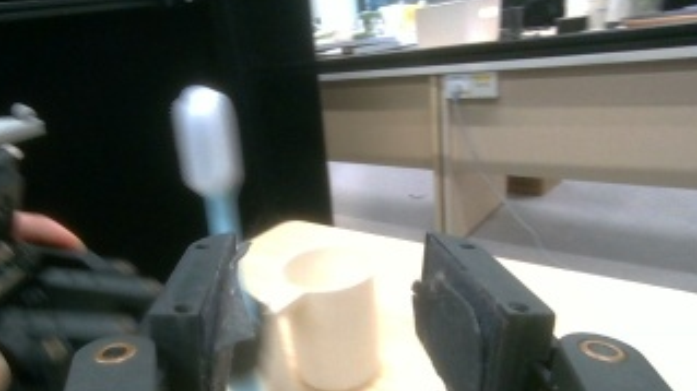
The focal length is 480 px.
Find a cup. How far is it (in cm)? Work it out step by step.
Pixel: (331, 320)
Opposite edges: (290, 324), (375, 315)
Size in pixels = sqrt((375 - 290)^2 + (324 - 315)^2) = 85 px
True size: about 6.2 cm
Distance from the camera = focal length * true size / size in pixels = 480 * 6.2 / 85 = 35.0 cm
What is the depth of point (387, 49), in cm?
118.6
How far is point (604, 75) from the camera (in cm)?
124.6
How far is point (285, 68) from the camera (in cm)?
126.0
